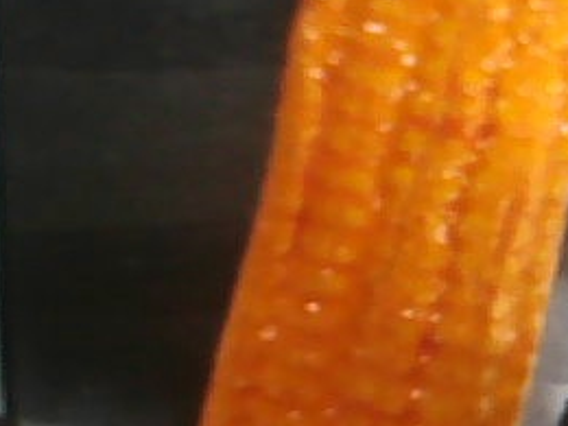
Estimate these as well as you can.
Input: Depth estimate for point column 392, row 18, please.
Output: Around 4.9 in.
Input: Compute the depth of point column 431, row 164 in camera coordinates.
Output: Around 4.9 in.
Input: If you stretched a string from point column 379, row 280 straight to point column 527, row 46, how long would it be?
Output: Around 1.2 in.
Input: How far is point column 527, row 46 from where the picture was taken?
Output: Around 4.8 in.
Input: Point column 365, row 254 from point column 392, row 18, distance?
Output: Around 1.1 in.
